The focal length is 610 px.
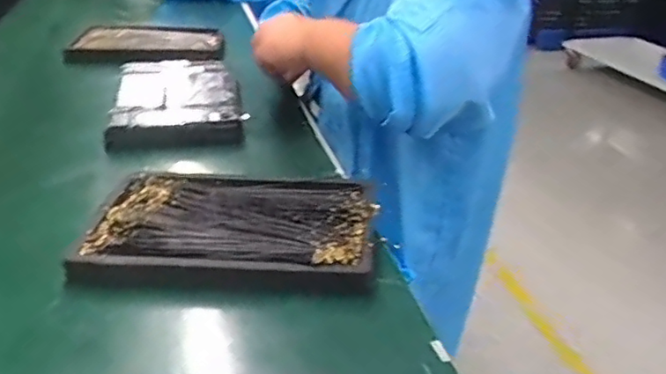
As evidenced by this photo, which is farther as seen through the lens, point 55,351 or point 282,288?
point 282,288

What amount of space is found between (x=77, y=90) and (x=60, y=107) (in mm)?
39

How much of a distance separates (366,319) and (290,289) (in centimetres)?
6.3

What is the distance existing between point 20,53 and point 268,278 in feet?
2.773

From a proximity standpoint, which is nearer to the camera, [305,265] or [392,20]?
[305,265]

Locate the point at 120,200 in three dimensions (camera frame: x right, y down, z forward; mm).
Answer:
(-199, 12, 573)

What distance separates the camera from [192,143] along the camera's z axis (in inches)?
27.75

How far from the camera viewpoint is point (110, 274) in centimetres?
47.9

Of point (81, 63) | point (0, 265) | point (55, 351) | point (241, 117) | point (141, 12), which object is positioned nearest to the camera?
point (55, 351)

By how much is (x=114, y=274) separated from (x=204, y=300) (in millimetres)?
78

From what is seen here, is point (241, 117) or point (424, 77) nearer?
point (424, 77)

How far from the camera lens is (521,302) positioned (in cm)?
165.8

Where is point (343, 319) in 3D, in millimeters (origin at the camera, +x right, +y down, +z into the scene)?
(8, 98, 452)

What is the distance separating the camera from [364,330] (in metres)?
0.444

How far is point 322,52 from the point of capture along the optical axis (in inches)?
24.86

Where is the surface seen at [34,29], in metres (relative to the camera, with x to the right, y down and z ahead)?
(-0.587, -0.310, 1.209)

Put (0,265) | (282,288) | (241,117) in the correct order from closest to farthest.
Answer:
1. (282,288)
2. (0,265)
3. (241,117)

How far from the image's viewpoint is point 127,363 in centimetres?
40.9

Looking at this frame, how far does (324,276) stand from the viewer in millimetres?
471

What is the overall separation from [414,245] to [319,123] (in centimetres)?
20.1

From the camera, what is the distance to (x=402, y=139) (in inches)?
27.04

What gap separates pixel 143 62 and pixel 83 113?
12.6cm

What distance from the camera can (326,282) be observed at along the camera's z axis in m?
0.471
